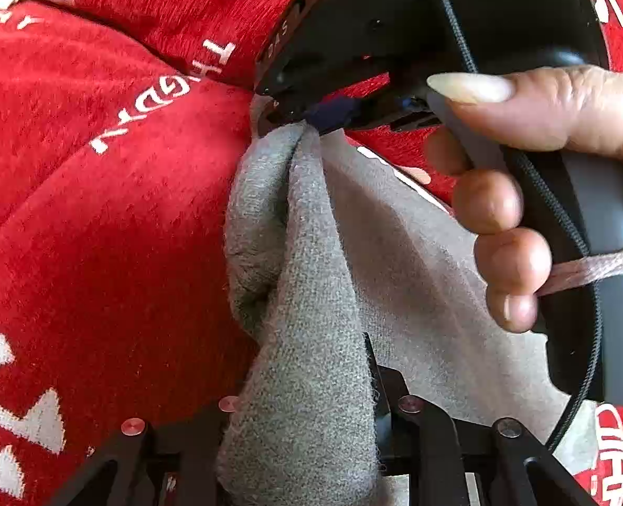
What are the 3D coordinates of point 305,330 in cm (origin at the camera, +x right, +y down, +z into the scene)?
(-0.2, 2.0, 8.2)

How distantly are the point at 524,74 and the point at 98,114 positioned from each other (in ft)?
0.80

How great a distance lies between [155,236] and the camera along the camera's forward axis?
0.469ft

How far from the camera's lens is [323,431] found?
0.07m

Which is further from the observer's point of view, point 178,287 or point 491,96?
point 178,287

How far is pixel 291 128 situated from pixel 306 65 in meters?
0.05

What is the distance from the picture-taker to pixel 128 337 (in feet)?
0.36

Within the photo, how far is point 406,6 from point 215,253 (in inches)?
5.16

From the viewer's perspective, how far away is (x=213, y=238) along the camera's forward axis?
0.519 feet

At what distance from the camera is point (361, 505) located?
59 mm

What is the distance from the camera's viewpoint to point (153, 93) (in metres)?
0.23

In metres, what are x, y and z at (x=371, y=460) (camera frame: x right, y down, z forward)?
(0.014, 0.050, 0.065)

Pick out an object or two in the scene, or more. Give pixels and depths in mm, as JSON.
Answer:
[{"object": "grey garment", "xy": [302, 373], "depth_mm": 74}, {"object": "red sofa seat", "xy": [56, 195], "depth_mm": 132}]

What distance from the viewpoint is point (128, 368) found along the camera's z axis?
10.2 centimetres

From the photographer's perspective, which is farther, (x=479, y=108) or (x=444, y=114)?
(x=444, y=114)

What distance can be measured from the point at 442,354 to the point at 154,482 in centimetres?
15.0

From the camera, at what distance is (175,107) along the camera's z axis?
0.750 feet
